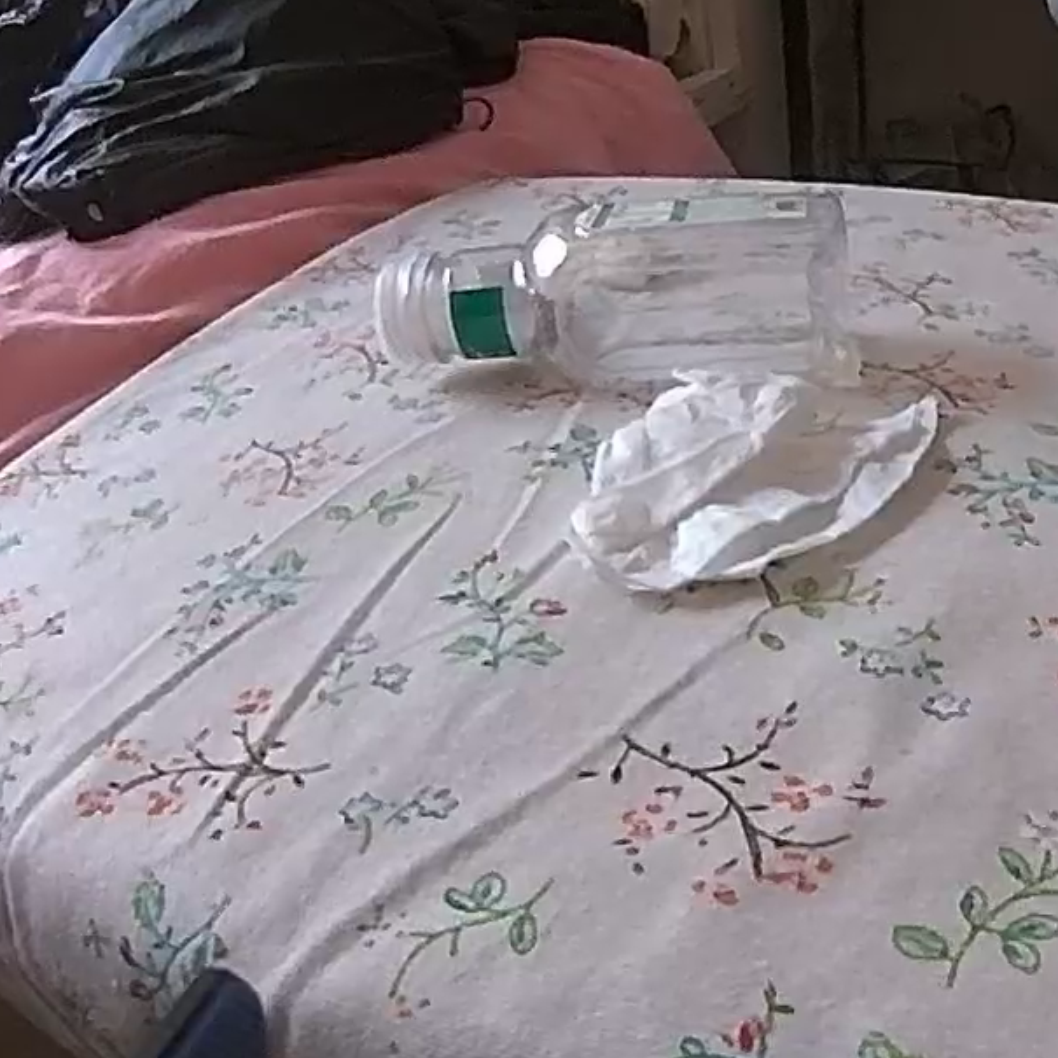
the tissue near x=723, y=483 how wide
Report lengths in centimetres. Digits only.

8.6

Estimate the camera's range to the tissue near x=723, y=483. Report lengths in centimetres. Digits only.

27.6

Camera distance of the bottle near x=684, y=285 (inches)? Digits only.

12.2

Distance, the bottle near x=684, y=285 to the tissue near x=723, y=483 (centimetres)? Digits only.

7.6

